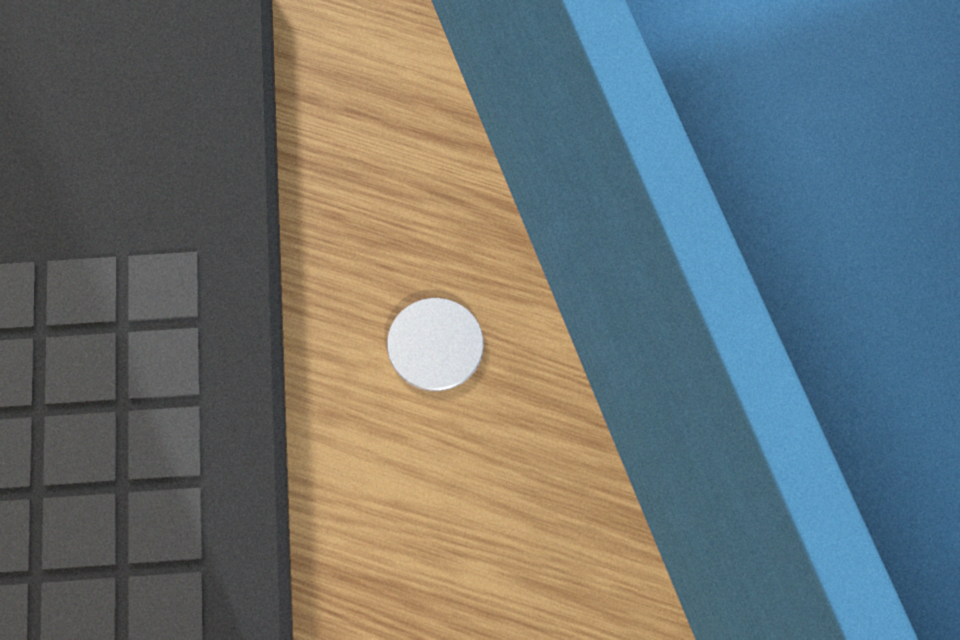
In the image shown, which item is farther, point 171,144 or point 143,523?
point 171,144

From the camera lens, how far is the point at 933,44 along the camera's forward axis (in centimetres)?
41.4

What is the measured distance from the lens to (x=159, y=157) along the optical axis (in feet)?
1.285

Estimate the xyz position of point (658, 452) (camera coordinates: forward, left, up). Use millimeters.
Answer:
(336, -37, -27)

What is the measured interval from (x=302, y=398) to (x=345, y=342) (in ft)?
0.056

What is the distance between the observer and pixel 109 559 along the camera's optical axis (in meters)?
0.358

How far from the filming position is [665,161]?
27.4 cm

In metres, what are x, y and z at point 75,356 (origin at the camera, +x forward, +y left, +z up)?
(0.374, 0.093, -0.008)

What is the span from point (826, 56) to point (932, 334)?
7.7 centimetres

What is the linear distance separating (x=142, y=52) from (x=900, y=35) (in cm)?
19.1

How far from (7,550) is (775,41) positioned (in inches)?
8.82

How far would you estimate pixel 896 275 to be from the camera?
0.393 metres

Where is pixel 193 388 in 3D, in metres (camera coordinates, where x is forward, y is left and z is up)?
(0.372, 0.066, -0.016)

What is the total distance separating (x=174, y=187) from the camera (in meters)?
0.389

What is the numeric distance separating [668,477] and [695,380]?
0.180ft

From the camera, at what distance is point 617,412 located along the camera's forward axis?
364 millimetres

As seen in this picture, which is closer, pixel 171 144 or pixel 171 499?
pixel 171 499

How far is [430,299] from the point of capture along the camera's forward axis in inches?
15.39

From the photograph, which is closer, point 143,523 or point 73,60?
point 143,523

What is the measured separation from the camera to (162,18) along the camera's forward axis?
404 millimetres

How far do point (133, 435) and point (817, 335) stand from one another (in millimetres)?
162
